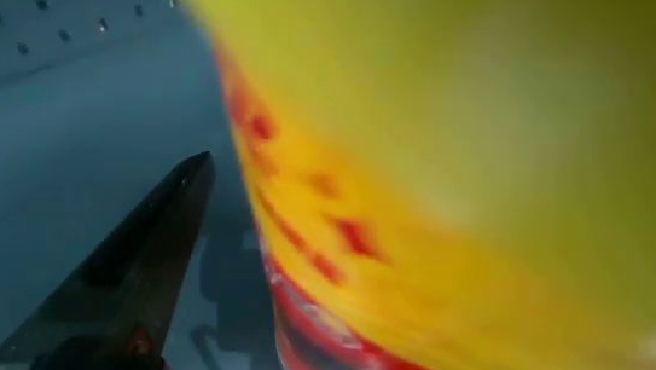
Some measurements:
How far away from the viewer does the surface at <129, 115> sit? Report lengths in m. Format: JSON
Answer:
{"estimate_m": 0.248}
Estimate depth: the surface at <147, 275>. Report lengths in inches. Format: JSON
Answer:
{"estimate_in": 3.4}
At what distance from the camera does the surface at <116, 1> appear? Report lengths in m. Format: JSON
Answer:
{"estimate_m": 0.253}
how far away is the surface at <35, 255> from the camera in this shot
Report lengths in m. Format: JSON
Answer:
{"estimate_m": 0.205}
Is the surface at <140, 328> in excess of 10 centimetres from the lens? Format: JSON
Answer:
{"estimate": false}
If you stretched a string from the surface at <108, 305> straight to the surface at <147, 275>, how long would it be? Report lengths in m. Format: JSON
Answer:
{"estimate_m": 0.012}
